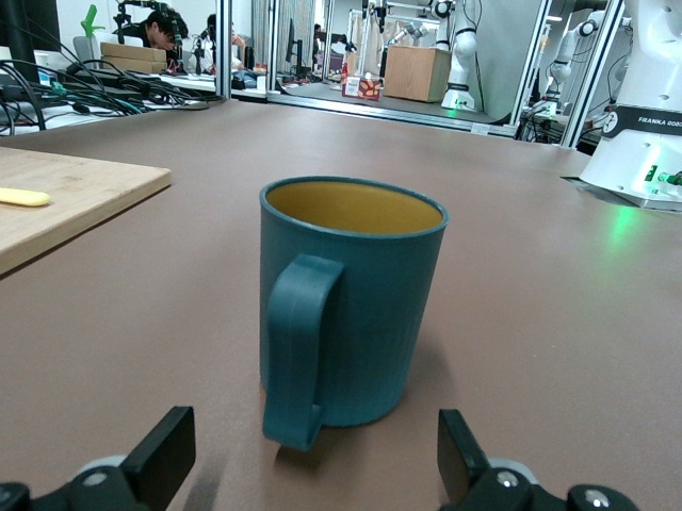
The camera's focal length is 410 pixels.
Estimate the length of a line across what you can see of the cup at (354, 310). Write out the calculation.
Physical size ≈ 11.8 cm
Edges: (354, 179), (354, 425)
Apparent size = 425 − 179 = 246 px
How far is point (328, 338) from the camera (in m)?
0.16
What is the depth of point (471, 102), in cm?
252.8
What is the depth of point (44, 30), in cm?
95.1
